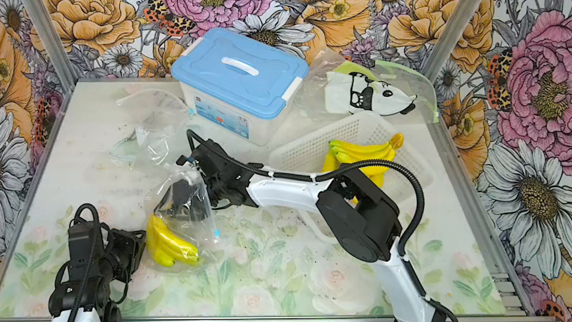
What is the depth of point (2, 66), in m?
0.92
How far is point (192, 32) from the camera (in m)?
1.15
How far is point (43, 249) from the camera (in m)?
0.88
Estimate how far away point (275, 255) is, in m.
0.88
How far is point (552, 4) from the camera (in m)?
0.79
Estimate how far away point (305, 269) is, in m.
0.85
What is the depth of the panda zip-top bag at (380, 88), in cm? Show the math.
Actual span ≈ 32.3 cm
Edges: (324, 83), (436, 94)
Span in the image = √((436 - 324)² + (94 - 83)²) = 113 px
Focal length ≈ 370 px
Depth = focal length × actual span / span in the image = 370 × 32.3 / 113 = 105.8 cm
